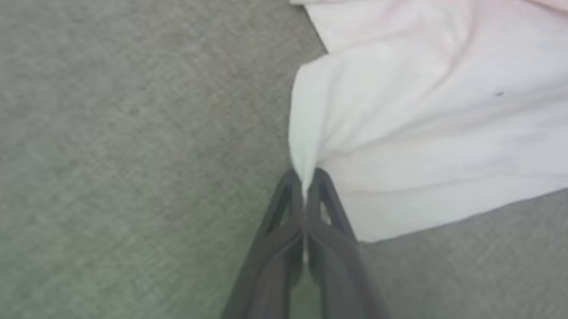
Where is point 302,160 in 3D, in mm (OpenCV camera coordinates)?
(5, 0, 100)

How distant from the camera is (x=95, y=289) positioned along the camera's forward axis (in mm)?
94

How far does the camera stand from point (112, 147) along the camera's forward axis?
0.10 m

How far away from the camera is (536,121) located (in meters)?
0.11

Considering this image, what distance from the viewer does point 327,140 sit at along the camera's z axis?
10.2 cm

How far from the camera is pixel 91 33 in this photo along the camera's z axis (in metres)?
0.11

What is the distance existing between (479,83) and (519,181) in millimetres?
38

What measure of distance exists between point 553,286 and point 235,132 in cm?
11.6

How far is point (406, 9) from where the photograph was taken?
11.0 centimetres

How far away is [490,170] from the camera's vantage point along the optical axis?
0.348 ft

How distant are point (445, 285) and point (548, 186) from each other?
51mm

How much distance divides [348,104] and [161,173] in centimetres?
5.7

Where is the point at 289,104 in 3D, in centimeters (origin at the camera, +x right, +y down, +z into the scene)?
(0.2, -1.7, 10.7)

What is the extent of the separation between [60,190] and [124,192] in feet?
0.05

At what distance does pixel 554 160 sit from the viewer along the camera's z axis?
4.27 inches

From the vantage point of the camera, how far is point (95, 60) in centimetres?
10.6

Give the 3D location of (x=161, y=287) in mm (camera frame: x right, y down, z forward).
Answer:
(-32, 34, 95)

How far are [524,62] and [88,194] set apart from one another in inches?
5.18
